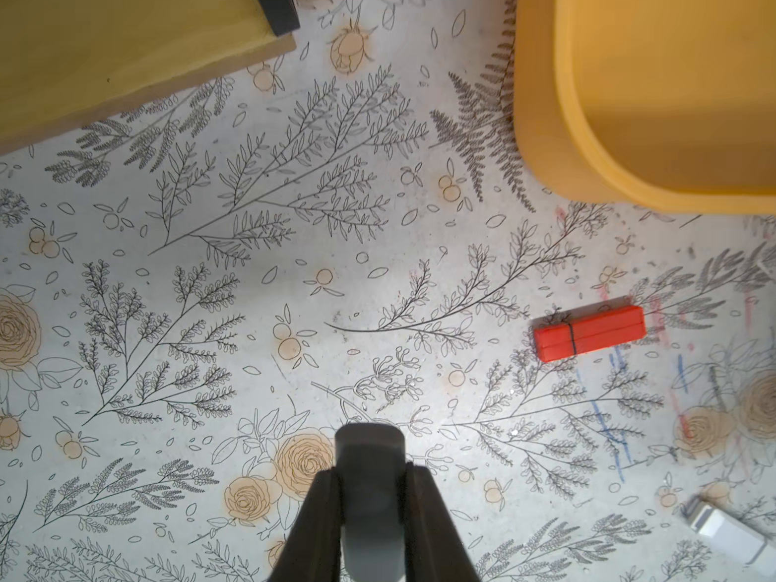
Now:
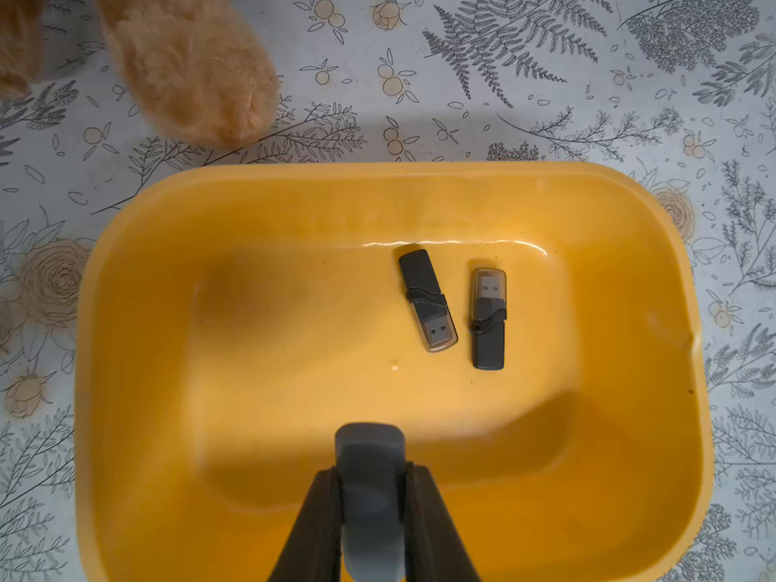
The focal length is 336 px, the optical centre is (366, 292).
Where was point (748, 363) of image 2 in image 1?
out of view
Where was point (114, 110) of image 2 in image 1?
out of view
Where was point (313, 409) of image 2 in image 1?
[647, 74]
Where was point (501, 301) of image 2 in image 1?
out of view
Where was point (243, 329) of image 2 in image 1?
out of view
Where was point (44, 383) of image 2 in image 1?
[366, 33]
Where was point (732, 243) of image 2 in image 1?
out of view
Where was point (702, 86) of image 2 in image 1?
out of view
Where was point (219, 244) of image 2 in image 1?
out of view
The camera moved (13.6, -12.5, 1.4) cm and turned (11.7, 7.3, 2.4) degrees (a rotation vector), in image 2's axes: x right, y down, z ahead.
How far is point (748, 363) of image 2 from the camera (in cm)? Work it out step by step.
In image 1: out of view, so can't triangulate
Depth ≈ 21.3 cm
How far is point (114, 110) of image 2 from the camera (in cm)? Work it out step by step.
In image 1: out of view, so can't triangulate
Depth ≈ 18.2 cm
